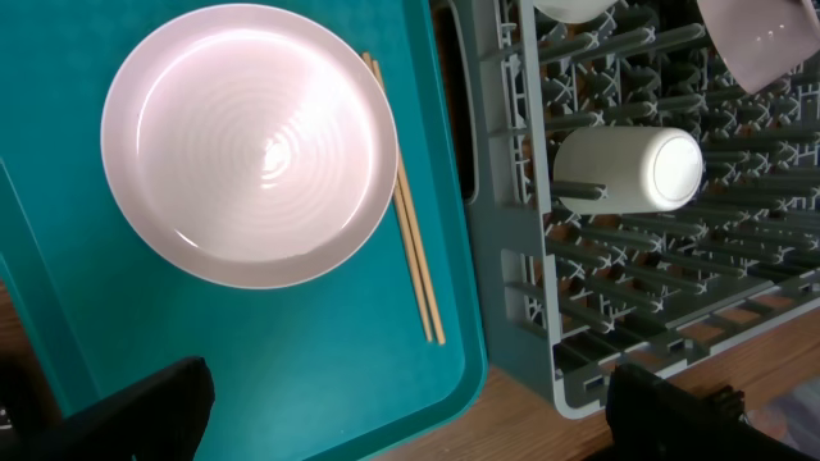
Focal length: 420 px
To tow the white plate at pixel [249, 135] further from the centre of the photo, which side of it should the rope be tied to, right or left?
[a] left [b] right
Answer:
[a] left
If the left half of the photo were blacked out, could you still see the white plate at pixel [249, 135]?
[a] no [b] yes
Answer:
[a] no
